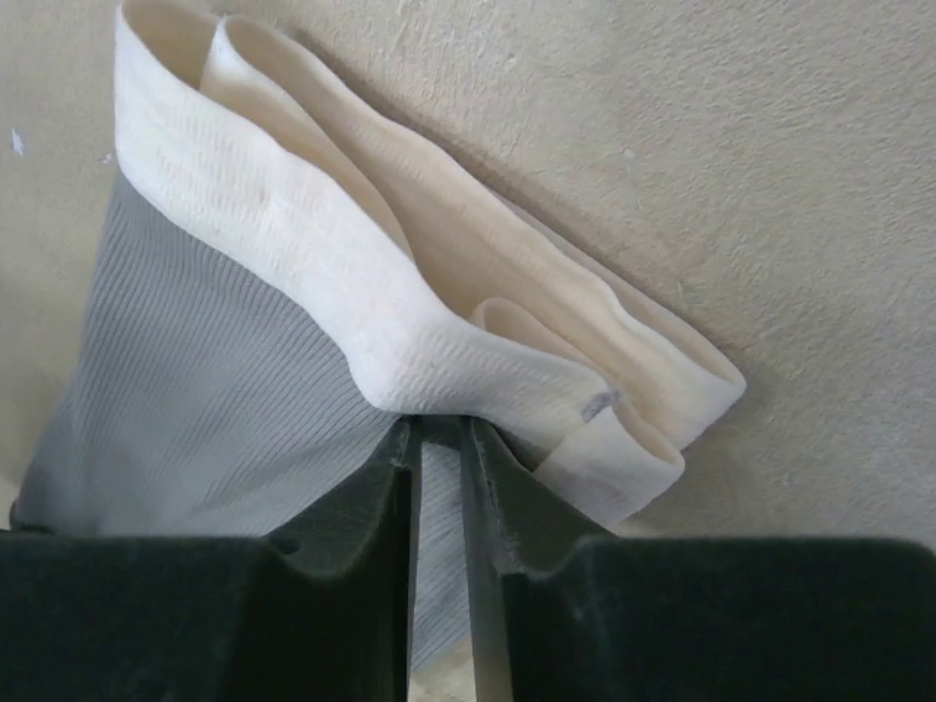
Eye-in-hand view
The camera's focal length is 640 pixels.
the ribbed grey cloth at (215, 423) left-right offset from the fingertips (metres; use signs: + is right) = -0.07
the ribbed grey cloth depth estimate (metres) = 0.20
